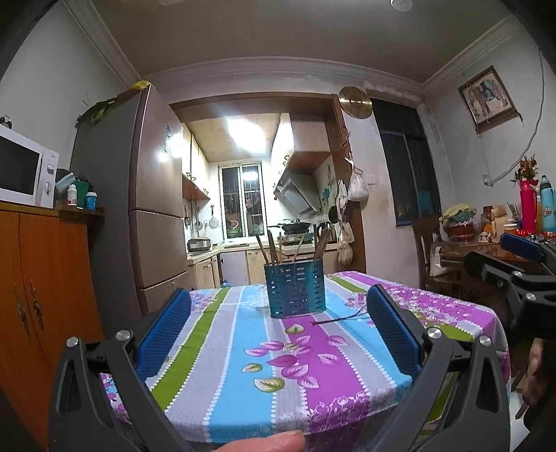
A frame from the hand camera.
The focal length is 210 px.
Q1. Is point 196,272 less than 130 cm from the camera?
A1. nope

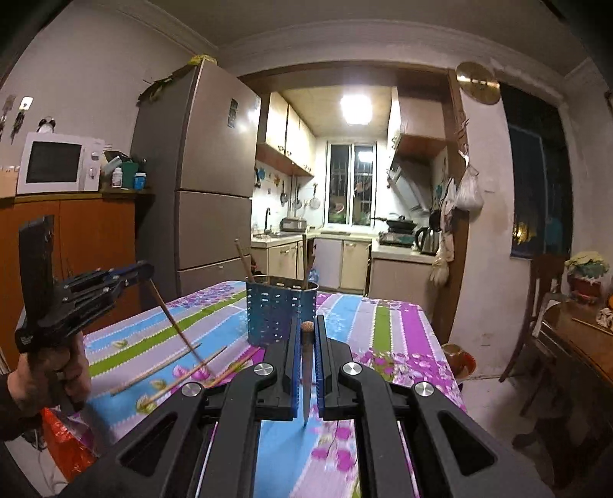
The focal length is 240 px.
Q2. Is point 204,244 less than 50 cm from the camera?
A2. nope

